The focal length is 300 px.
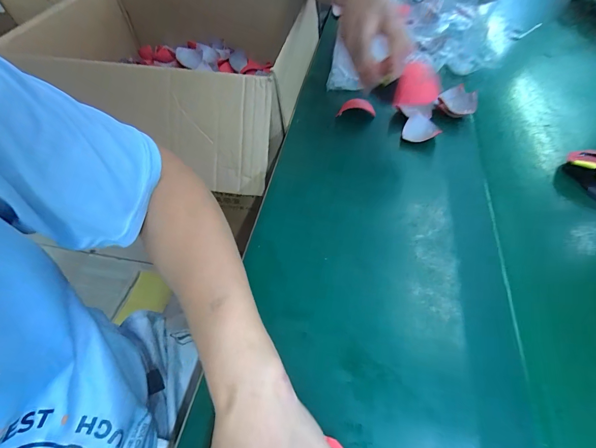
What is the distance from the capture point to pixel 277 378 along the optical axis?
229mm

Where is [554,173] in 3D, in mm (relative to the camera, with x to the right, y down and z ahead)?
(371, -73, 438)

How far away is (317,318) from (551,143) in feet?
1.563

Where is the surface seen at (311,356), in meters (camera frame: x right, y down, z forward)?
(0.014, 0.131, 0.300)

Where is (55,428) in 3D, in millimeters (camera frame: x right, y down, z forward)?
(-196, 165, 244)

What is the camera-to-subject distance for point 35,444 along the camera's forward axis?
0.762ft

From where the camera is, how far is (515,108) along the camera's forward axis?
527 millimetres

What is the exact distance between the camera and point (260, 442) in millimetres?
205

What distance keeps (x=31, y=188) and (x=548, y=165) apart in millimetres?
608

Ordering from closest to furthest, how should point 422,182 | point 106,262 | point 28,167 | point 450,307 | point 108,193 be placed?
point 28,167 → point 108,193 → point 450,307 → point 422,182 → point 106,262

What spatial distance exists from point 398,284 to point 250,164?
0.934 feet

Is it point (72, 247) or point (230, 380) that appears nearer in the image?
point (230, 380)

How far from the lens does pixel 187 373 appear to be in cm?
40.3

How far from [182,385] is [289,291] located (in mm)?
200

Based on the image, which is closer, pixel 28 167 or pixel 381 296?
pixel 28 167

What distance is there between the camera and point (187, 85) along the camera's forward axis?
1.493 ft

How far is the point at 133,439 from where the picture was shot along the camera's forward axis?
0.292 m

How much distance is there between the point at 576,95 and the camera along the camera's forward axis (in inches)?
22.86

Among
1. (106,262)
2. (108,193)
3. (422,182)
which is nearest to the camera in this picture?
(108,193)

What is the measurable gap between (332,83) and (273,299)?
17.10 inches

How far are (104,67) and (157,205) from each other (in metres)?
0.319

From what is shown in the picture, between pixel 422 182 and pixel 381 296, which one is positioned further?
pixel 422 182

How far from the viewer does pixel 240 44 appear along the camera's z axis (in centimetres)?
78.5
